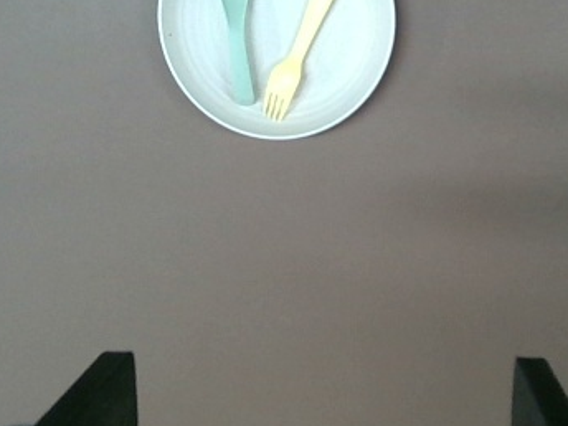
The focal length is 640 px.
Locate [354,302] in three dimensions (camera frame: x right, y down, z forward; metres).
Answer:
(0.067, 0.083, 0.605)

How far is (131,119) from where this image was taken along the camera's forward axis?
595mm

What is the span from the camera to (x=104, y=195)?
0.62 metres

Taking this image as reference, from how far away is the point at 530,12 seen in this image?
19.97 inches

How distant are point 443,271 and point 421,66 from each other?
7.39 inches

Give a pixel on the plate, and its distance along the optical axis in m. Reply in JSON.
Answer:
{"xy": [359, 20], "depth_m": 0.530}

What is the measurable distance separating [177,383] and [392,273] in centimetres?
23.9

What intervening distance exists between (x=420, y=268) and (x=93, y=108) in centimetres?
33.1

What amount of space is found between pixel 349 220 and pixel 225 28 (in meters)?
0.20

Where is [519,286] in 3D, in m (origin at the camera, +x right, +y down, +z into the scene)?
(0.216, 0.068, 0.574)

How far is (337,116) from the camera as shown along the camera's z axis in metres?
0.55

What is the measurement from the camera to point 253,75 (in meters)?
0.56

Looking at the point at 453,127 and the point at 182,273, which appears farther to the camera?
the point at 182,273

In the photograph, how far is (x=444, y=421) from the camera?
2.042 ft

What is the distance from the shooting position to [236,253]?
612 mm

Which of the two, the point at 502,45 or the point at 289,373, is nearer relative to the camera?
the point at 502,45

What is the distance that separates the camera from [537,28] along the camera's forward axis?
51.0 centimetres
